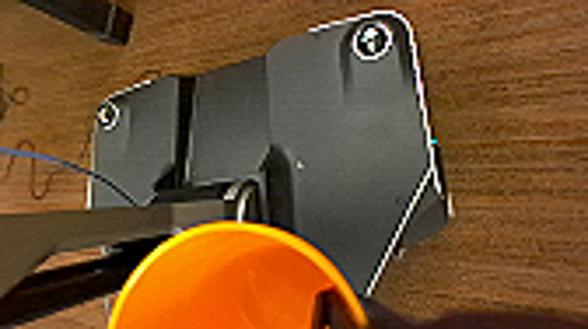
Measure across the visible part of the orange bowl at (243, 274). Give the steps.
True size ~ 8.9 cm
Endpoints: (131, 274), (341, 274)
Size in pixels = 341 - 131 = 210 px
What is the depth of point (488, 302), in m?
0.515
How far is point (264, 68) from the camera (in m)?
0.577
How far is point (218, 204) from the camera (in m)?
0.378
